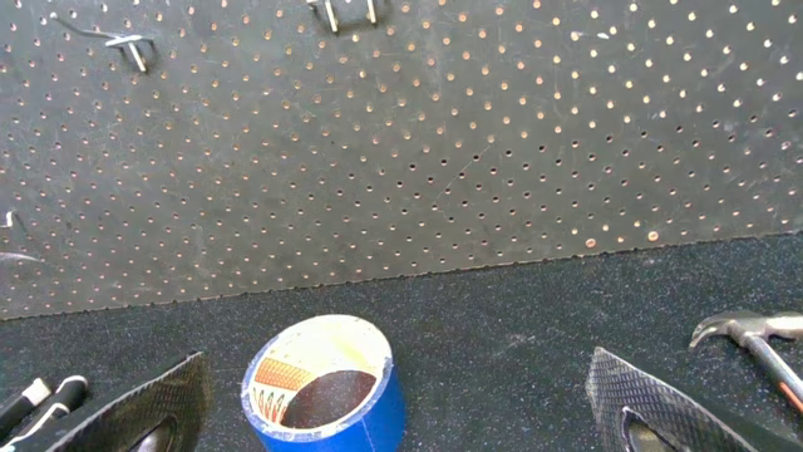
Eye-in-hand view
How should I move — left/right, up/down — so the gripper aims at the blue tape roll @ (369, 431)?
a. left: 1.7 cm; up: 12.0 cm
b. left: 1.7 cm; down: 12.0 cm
b. left: 1.7 cm; down: 12.0 cm
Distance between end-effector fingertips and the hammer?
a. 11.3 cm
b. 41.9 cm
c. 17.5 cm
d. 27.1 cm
d. 27.1 cm
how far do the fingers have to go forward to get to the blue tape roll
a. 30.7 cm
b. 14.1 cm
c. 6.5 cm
c. 6.5 cm
